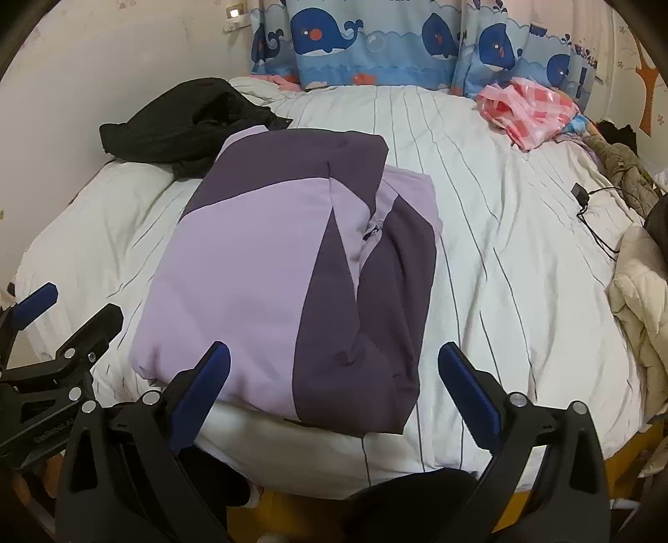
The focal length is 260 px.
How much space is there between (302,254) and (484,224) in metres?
0.341

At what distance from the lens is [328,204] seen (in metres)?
0.210

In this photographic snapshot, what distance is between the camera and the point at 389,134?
0.623 m

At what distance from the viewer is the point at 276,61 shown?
87.6 cm

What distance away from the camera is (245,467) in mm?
210

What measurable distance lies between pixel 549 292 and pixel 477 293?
5.14 inches

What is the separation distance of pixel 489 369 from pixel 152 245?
0.596 m

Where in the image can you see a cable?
(580, 196)

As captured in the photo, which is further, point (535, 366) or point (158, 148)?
point (158, 148)

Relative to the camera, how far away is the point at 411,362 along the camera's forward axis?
194 millimetres

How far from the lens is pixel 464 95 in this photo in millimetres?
750

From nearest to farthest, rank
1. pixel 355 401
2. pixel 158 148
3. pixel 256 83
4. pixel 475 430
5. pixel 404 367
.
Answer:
pixel 475 430 → pixel 355 401 → pixel 404 367 → pixel 158 148 → pixel 256 83

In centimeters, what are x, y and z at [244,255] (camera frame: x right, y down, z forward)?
(-6.9, -1.4, 19.3)

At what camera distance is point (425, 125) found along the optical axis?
0.640 metres

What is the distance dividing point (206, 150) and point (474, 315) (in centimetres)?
67.5

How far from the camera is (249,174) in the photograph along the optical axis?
0.800ft

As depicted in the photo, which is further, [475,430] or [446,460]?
[446,460]

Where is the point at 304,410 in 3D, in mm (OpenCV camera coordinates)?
(-18, 92, 153)
